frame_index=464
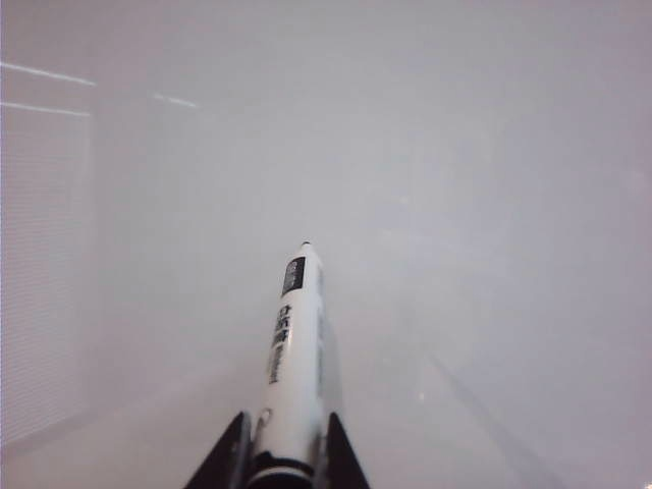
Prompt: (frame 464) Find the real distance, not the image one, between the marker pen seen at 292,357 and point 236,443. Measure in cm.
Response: 3.5 cm.

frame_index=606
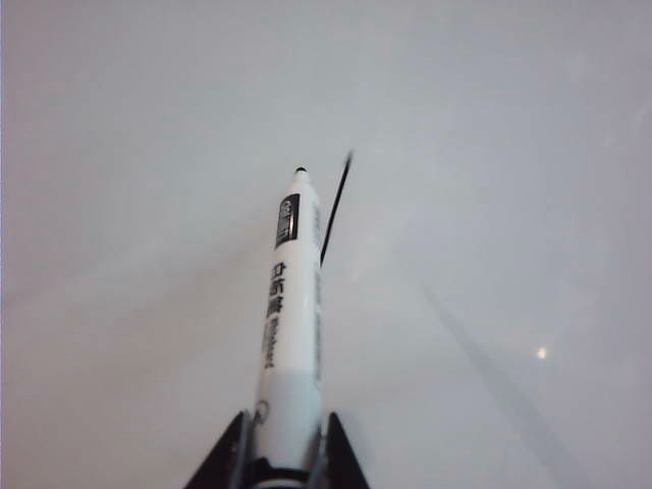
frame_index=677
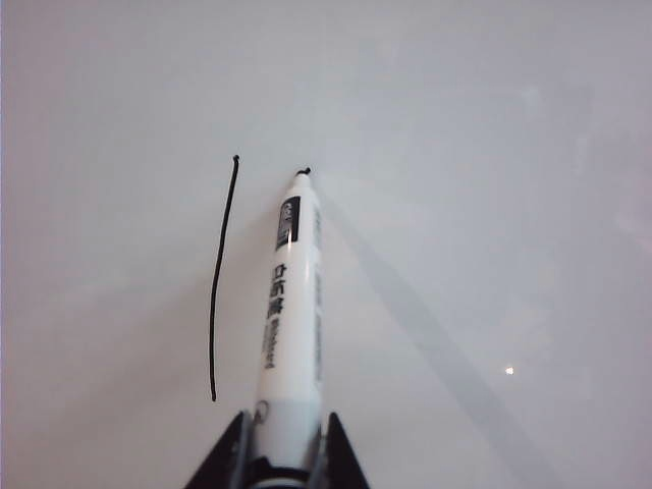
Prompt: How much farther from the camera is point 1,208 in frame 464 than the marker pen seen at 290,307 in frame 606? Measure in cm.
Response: 29.2 cm.

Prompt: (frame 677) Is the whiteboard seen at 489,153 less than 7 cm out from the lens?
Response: No.

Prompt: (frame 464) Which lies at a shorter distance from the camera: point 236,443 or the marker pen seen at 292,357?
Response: Point 236,443.

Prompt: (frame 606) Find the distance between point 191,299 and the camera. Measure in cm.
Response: 29.2 cm.

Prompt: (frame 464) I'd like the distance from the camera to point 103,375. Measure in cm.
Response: 35.8 cm.

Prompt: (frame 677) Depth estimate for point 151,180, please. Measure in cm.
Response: 22.4 cm.

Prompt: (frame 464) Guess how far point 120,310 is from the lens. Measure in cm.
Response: 34.2 cm.

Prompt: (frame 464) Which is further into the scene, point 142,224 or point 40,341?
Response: Point 40,341.

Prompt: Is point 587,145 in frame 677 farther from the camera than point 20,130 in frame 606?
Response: No.

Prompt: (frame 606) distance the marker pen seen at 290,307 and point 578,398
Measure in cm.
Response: 17.0 cm.

